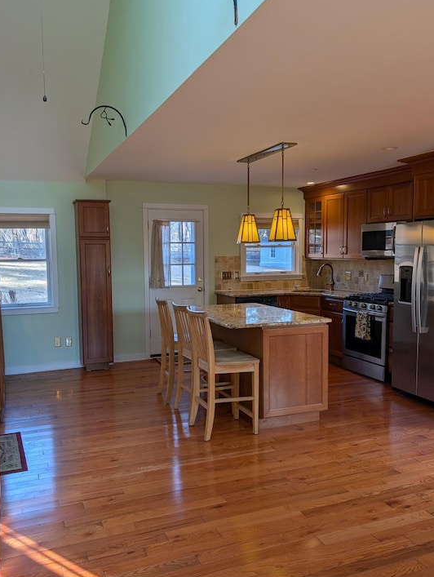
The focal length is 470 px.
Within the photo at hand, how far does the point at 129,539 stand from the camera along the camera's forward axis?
239cm

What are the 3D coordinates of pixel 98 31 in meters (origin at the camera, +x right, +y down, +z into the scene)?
(-1.05, -2.27, 4.14)

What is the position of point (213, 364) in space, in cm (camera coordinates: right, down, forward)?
(-3, 59, 366)

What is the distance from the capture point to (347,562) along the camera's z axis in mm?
2232

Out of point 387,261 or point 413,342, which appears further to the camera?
point 387,261

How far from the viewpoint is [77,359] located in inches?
232

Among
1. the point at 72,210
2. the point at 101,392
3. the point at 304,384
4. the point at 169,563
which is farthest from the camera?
the point at 72,210

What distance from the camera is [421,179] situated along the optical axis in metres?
4.57

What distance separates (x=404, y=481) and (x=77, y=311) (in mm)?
4165

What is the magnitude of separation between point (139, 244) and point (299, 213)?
2.45m

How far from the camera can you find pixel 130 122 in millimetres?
3584

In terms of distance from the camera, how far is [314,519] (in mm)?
2589

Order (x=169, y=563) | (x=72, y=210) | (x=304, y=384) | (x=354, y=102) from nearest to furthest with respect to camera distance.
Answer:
(x=169, y=563) < (x=354, y=102) < (x=304, y=384) < (x=72, y=210)

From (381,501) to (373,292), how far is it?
3.57 meters

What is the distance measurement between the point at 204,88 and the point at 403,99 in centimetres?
118

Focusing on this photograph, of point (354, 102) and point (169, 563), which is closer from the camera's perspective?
point (169, 563)

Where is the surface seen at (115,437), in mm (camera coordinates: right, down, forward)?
(-803, 1179, 3678)

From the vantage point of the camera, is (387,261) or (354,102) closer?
(354,102)

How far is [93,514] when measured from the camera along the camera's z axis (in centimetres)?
262

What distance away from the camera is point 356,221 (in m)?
5.85

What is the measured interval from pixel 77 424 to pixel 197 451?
115 centimetres

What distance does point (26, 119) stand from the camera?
15.7ft

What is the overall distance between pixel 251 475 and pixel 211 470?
27 centimetres
